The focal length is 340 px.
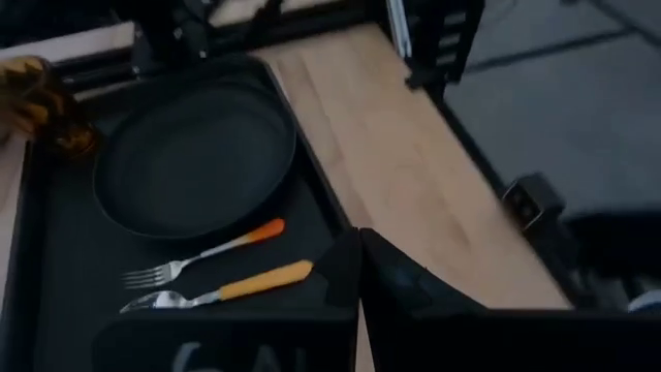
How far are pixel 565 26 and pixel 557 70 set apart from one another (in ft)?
1.38

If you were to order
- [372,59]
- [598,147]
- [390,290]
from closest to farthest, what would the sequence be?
[390,290] → [372,59] → [598,147]

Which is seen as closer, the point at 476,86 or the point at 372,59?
the point at 372,59

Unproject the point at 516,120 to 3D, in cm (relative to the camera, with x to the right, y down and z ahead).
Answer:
(85.6, -32.0, 154.5)

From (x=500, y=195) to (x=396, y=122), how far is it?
0.17 metres

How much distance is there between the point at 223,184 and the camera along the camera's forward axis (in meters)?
0.42

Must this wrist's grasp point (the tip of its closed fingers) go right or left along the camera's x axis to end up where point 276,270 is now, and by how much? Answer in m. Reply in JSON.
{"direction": "left", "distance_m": 0.070}

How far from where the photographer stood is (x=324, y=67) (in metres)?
0.55

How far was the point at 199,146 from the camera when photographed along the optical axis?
0.46 meters

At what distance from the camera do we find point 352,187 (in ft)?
1.36

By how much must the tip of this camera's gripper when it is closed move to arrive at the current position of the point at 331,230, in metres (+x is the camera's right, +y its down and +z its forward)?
(-0.012, 0.028, 0.268)

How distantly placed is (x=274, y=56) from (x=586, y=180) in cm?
138.5

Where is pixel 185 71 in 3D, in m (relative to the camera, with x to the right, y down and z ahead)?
(-0.243, -0.193, 0.548)

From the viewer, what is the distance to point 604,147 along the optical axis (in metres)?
1.43

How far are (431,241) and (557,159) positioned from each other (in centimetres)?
135.5

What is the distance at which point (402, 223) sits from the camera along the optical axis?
38.2 cm

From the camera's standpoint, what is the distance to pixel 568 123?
1.52 metres

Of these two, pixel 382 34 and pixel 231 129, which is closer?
pixel 231 129

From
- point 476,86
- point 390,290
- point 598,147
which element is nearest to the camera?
point 390,290

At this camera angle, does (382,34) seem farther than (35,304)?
Yes

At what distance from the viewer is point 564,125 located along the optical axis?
59.47 inches

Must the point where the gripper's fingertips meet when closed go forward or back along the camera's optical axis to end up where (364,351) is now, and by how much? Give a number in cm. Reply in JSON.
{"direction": "forward", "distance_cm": 20.3}

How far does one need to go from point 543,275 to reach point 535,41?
77.79 inches

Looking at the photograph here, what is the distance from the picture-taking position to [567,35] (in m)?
1.85

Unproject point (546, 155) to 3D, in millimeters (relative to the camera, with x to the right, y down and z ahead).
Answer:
(921, -145, 1428)

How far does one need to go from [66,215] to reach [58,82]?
17.0 centimetres

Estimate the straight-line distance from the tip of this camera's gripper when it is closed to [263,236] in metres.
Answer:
0.28
